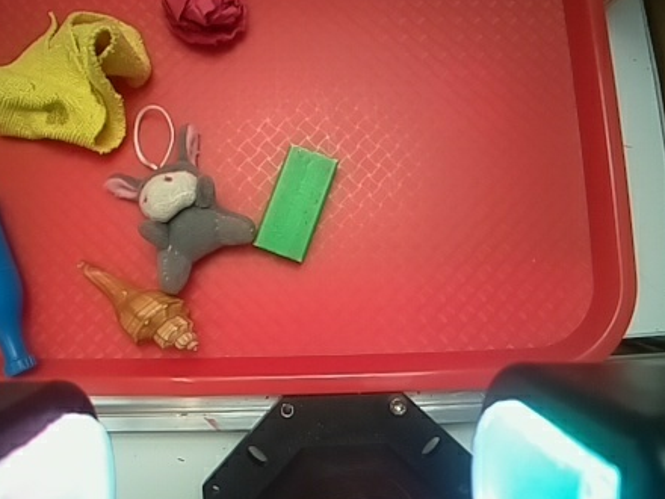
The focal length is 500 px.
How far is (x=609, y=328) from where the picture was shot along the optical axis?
28.4 centimetres

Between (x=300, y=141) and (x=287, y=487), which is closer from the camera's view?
(x=287, y=487)

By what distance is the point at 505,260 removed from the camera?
29.6cm

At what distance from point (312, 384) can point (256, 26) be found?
21.5 cm

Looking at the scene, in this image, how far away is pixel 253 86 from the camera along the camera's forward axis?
0.969ft

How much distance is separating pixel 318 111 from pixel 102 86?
4.90 inches

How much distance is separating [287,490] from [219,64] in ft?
0.78

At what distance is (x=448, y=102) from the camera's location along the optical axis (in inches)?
11.85

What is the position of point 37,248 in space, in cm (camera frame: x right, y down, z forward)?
(-17.7, 0.0, 28.1)

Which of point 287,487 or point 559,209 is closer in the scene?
point 287,487

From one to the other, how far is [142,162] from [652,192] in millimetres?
307

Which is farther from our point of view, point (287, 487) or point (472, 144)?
point (472, 144)

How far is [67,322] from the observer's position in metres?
0.28

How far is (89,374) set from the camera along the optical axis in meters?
0.27

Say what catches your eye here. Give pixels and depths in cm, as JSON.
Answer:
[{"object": "cloth", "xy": [58, 80], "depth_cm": 26.5}]

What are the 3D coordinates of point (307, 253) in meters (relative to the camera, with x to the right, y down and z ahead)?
(-0.014, 0.002, 0.288)

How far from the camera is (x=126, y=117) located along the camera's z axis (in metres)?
0.29

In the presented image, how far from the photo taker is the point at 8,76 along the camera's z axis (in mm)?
257
